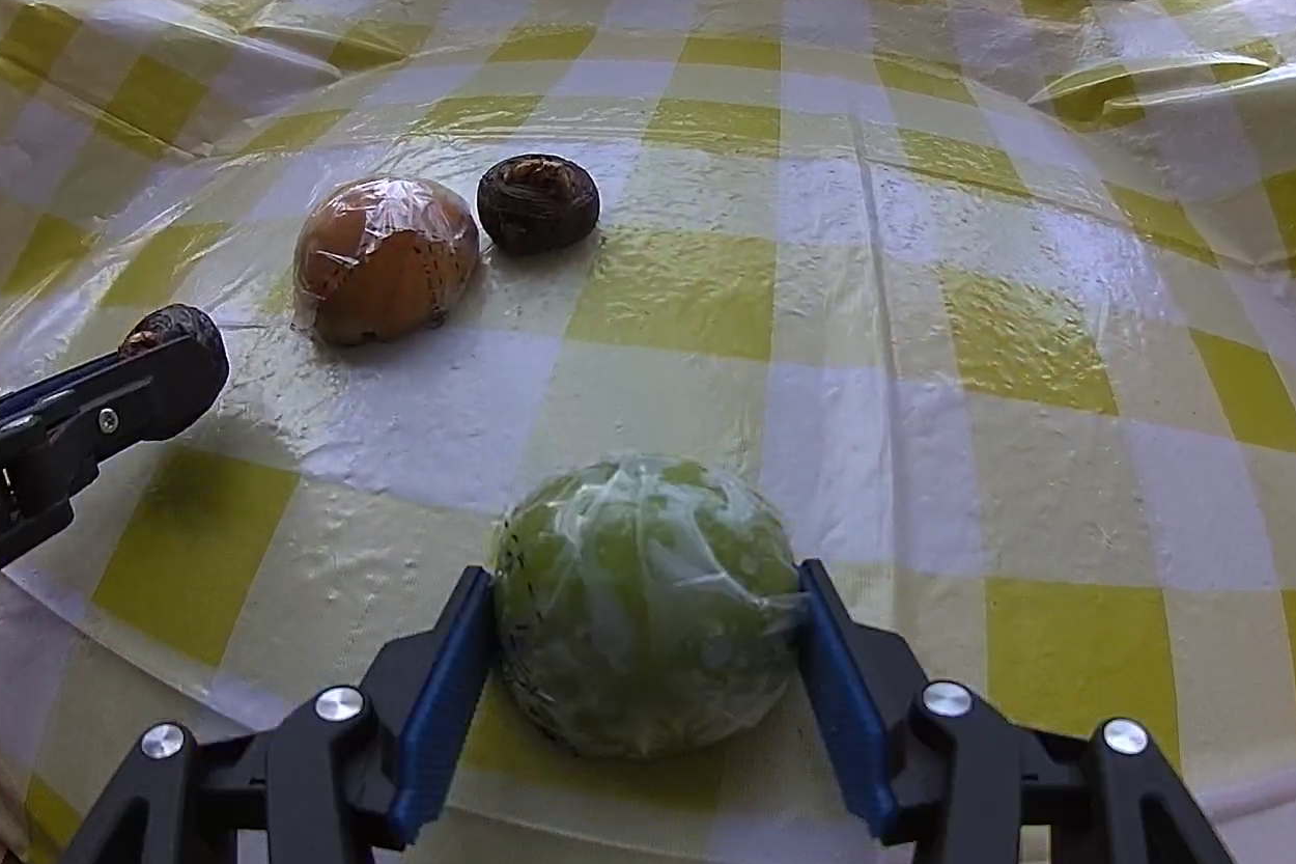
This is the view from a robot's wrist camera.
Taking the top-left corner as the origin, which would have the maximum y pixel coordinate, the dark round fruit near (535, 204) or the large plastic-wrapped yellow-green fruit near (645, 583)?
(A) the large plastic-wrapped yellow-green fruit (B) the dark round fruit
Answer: A
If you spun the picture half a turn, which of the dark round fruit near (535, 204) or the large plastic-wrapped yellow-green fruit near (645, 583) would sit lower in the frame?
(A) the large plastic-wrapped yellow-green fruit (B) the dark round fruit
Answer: B
